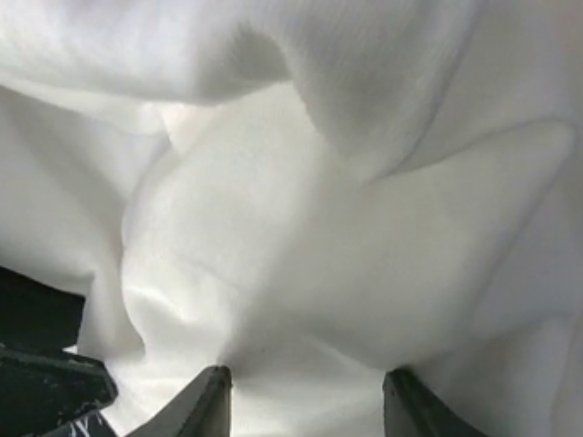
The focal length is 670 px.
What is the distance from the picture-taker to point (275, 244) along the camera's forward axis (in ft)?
0.430

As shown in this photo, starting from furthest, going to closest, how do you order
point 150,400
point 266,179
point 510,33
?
point 150,400, point 266,179, point 510,33

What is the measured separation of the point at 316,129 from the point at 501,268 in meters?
0.041

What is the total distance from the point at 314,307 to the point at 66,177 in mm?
91

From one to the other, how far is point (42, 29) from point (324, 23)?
5.8cm

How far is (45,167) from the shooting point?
0.617 feet

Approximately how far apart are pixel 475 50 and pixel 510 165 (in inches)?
0.75

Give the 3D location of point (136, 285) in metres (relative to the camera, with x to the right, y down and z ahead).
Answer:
(-0.036, 0.016, 0.157)

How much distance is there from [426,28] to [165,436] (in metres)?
0.071

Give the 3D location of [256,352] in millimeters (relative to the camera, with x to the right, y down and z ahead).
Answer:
(-8, 29, 143)

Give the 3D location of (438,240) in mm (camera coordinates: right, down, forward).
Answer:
(26, 4, 118)

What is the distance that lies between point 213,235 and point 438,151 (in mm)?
49

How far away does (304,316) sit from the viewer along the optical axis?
13.4cm

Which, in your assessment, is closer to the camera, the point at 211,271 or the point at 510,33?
the point at 510,33

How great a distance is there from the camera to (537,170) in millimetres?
109

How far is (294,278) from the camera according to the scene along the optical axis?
131mm

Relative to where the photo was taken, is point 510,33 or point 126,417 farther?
point 126,417

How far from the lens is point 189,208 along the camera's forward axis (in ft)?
0.458

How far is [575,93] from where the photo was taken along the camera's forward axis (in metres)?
0.112

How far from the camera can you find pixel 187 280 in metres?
0.145

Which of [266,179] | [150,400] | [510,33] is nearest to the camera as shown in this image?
[510,33]

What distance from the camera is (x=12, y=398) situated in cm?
17.3
